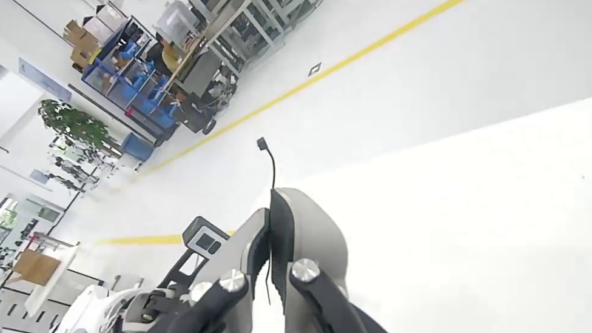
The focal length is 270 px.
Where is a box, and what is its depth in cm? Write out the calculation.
Pixel: (36, 267)
Edge pixels: (29, 281), (41, 253)
Apparent size = sqrt((41 - 29)^2 + (281 - 253)^2) = 30 px
Real size: about 24.5 cm
Distance from the camera = focal length * real size / apparent size = 270 * 24.5 / 30 = 220.5 cm
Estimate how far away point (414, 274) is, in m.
0.316
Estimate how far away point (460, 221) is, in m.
0.312
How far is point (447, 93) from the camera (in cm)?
131.0
